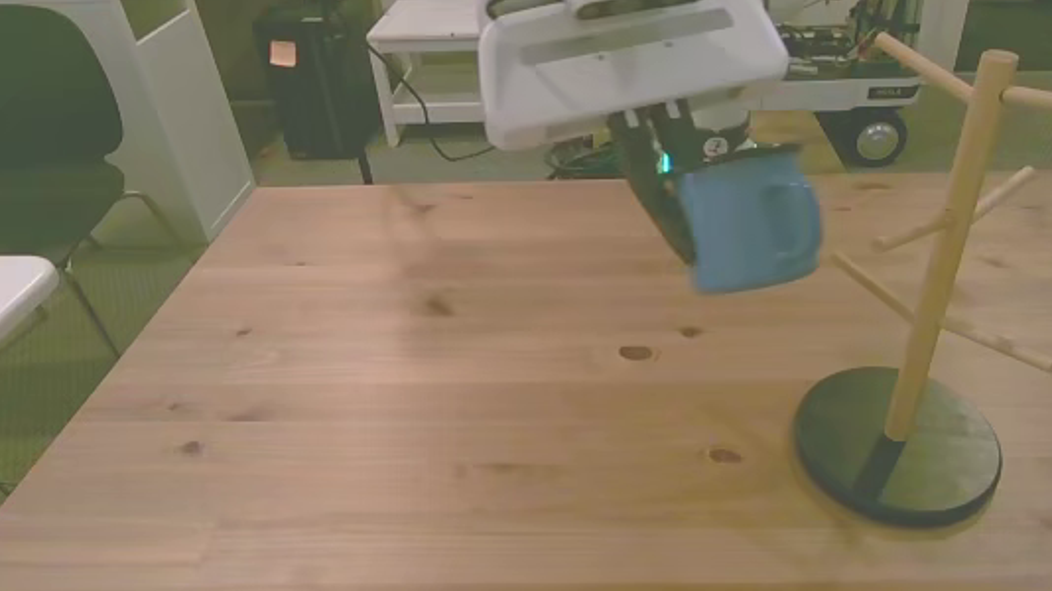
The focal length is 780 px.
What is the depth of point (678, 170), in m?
0.478
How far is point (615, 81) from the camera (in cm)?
48.3
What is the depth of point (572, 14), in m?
0.491
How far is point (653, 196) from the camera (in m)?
0.472
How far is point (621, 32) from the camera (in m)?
0.497
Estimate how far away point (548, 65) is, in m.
0.481
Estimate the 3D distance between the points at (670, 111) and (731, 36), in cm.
6.6
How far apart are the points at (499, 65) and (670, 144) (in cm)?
11.6
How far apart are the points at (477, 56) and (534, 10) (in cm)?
4.6
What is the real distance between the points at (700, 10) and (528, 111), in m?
0.135
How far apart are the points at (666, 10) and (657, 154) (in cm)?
10.0
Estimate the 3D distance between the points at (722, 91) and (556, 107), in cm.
12.0
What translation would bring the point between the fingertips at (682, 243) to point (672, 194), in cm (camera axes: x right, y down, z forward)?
-0.6, -3.0, -0.3
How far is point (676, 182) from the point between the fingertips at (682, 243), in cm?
3.8
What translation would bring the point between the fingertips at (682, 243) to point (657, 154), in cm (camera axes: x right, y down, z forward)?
-1.6, -5.5, 0.3
